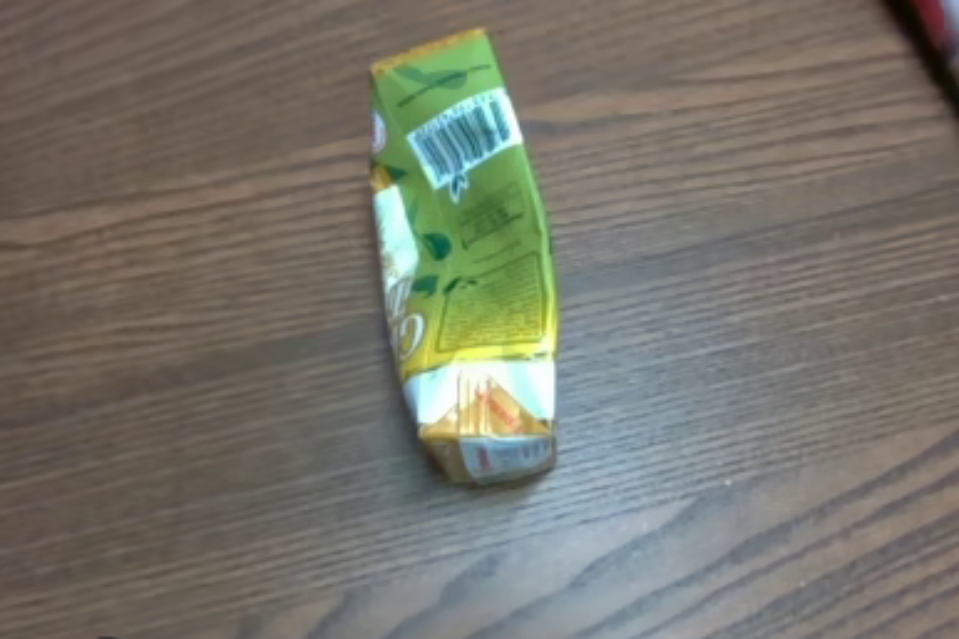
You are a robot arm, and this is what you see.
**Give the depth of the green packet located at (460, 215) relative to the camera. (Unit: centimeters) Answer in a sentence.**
From the viewpoint of this photo, the green packet located at (460, 215) is 24.0 centimeters away.

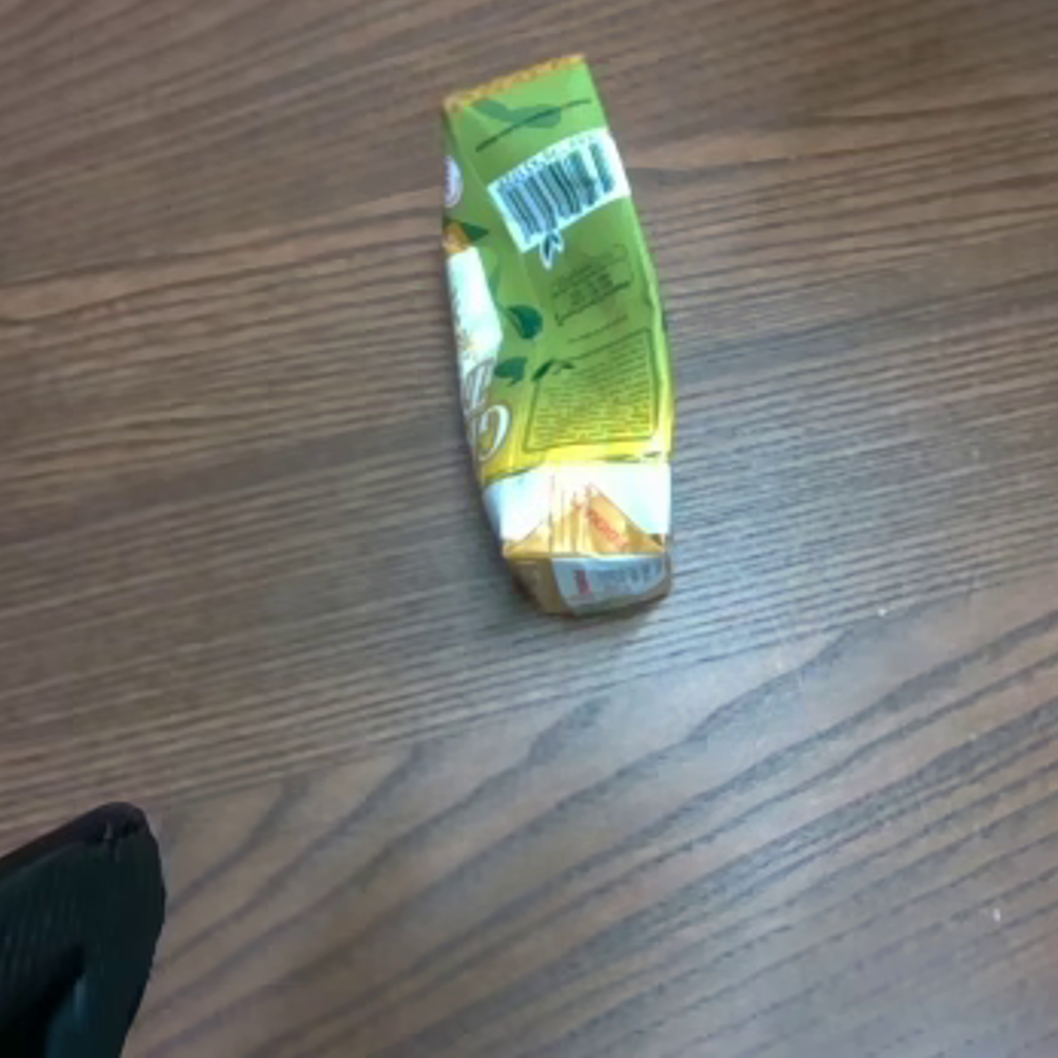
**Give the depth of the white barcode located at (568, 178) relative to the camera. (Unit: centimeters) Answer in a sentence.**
From the viewpoint of this photo, the white barcode located at (568, 178) is 23.9 centimeters away.

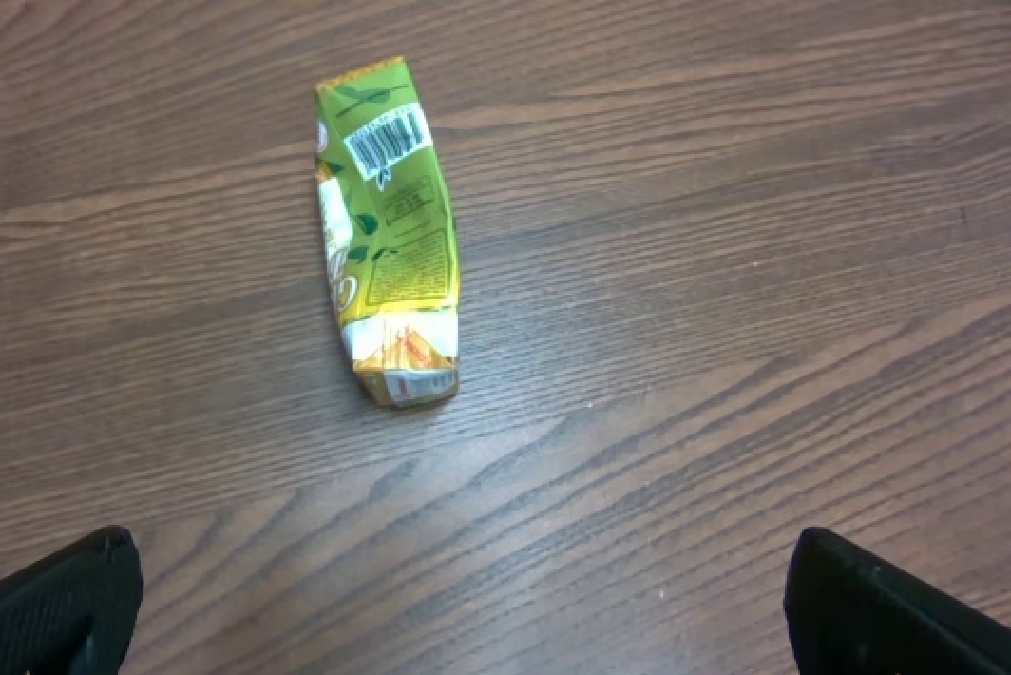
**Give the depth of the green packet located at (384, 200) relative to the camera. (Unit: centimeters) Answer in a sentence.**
From the viewpoint of this photo, the green packet located at (384, 200) is 23.9 centimeters away.

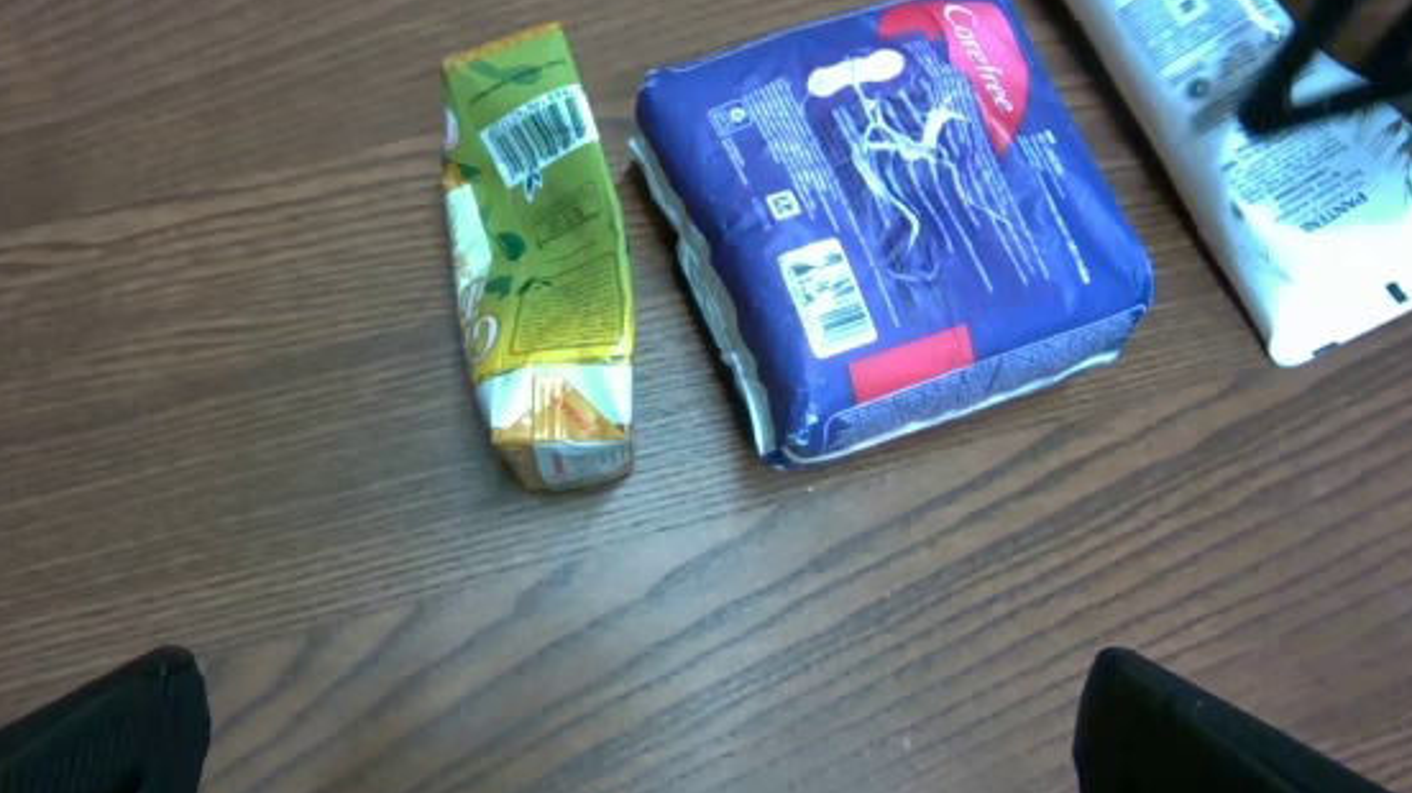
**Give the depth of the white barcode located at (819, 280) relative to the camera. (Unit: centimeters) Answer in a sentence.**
From the viewpoint of this photo, the white barcode located at (819, 280) is 23.6 centimeters away.

